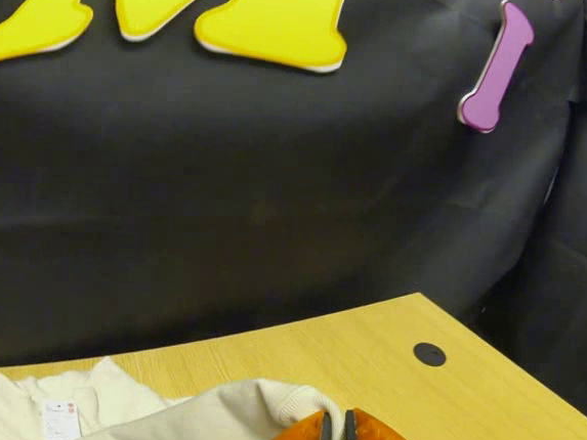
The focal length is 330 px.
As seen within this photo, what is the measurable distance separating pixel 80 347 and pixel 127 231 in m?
0.158

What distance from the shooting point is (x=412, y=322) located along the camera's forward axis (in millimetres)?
450

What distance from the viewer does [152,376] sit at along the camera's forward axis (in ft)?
0.921

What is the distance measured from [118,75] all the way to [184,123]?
0.080 meters

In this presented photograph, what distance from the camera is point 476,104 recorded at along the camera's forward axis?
0.401 metres

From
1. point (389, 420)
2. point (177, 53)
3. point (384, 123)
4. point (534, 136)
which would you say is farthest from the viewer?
point (534, 136)

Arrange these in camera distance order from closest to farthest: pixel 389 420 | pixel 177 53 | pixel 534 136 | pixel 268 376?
pixel 177 53, pixel 389 420, pixel 268 376, pixel 534 136

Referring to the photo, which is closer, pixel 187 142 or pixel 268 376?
pixel 187 142

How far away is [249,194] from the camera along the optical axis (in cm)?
31.6

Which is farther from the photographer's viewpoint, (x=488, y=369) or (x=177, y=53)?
(x=488, y=369)

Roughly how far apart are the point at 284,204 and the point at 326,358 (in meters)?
0.207

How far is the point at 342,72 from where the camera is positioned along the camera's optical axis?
11.80 inches

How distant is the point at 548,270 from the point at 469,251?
259 mm

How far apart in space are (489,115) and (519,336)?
61.4cm

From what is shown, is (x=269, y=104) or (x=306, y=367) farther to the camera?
(x=306, y=367)

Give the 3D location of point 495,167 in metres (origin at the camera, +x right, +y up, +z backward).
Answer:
(0.357, 0.127, -0.512)

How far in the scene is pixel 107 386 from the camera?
24.6cm

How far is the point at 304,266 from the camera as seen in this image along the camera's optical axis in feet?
1.287

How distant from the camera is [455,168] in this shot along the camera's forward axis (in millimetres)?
453

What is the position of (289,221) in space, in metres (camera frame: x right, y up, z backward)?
(-0.005, -0.002, -0.353)

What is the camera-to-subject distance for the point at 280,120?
29.6 cm

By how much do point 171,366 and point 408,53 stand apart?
0.473 m

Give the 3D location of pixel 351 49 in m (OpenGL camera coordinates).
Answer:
(0.049, 0.202, -0.292)
